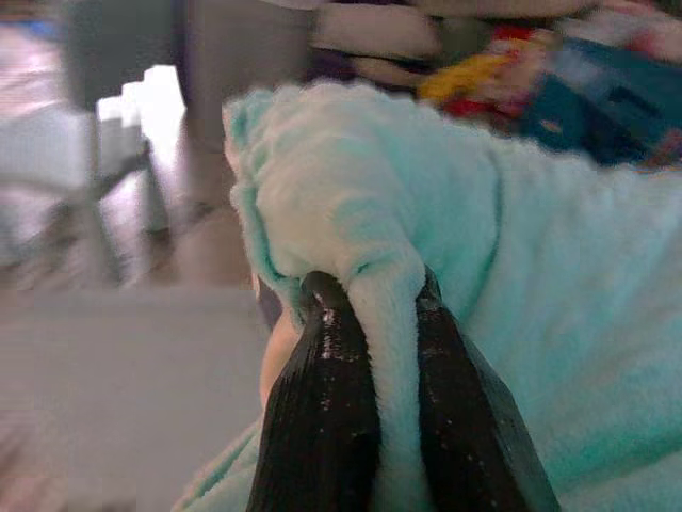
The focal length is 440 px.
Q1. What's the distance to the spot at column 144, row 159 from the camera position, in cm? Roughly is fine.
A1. ~97 centimetres

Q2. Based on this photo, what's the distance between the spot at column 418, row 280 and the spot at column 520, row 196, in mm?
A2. ~82 millimetres

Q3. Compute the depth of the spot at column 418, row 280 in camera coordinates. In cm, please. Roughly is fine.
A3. ~8 centimetres

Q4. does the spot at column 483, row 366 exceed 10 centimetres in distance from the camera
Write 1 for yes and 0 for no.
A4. 0

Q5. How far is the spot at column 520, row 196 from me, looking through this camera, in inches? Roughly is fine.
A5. ~6 inches

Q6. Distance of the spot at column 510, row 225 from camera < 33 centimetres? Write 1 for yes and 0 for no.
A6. 1

